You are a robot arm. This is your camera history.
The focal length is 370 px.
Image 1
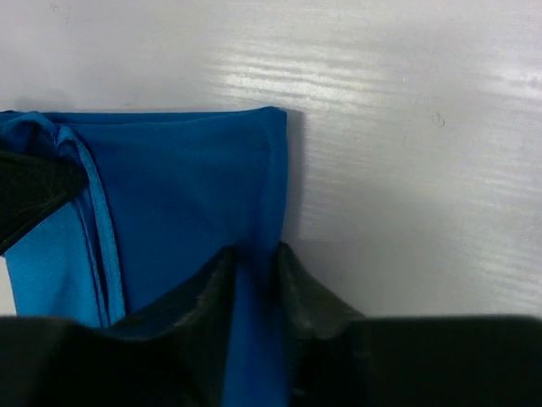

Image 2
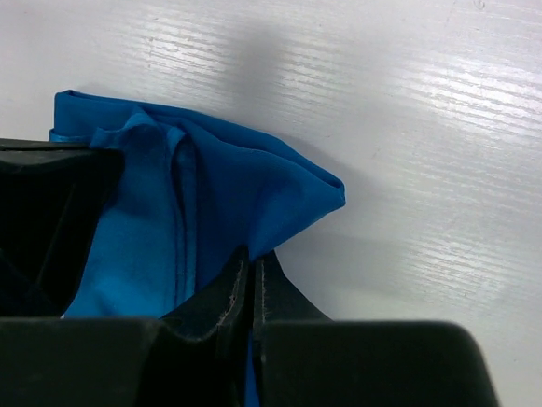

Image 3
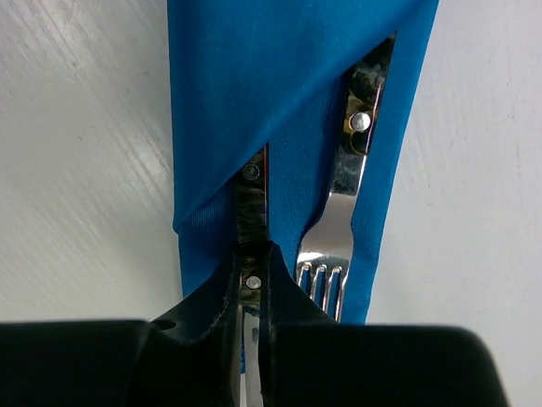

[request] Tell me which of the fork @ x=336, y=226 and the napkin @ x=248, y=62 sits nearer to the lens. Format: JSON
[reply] {"result": "napkin"}
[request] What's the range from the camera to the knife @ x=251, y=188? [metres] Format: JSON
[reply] {"result_m": 0.131}
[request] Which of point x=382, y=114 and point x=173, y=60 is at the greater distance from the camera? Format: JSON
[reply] {"result": "point x=382, y=114"}
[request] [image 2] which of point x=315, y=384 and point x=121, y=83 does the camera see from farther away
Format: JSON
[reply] {"result": "point x=121, y=83"}
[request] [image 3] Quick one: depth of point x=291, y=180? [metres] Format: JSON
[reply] {"result_m": 0.143}
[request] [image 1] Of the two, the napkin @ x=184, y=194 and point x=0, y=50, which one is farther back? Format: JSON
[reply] {"result": "point x=0, y=50"}
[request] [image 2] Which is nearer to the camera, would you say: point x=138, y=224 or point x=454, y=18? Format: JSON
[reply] {"result": "point x=454, y=18"}
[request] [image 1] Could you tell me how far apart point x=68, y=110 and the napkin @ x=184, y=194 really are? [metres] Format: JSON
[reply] {"result_m": 0.082}
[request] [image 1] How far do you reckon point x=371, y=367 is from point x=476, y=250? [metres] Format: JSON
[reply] {"result_m": 0.103}
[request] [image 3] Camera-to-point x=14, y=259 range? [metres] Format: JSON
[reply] {"result_m": 0.154}
